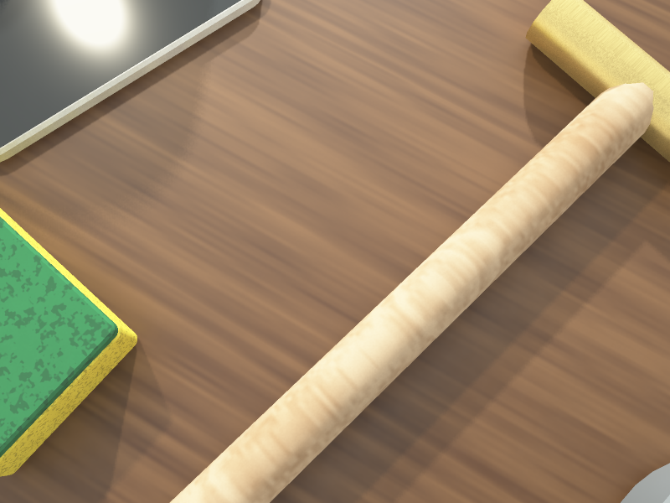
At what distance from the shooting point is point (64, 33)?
0.948ft

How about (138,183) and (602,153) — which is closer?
(602,153)

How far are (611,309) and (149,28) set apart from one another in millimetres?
237

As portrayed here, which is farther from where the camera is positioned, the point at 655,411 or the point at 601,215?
the point at 601,215

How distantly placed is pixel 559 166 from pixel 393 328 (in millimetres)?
94

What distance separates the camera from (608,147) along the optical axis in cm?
26.0

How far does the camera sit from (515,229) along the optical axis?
0.817 feet

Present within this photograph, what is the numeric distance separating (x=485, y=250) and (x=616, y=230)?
0.231 feet

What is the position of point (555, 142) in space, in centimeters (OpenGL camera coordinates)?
(9.1, 4.5, -26.4)

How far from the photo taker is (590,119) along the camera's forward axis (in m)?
0.263

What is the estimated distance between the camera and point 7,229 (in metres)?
0.240

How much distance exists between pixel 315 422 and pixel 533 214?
0.380 feet

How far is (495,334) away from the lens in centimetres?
26.3

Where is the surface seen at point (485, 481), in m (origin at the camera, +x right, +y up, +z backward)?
(0.058, -0.089, -0.248)

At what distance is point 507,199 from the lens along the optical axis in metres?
0.254

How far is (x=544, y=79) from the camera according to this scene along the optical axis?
0.966ft

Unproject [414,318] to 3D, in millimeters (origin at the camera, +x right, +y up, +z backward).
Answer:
(30, -25, -239)

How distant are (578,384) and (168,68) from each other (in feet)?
0.740

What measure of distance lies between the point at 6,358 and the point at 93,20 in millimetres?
157

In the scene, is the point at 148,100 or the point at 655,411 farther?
the point at 148,100

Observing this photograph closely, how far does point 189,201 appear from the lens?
27.7 centimetres
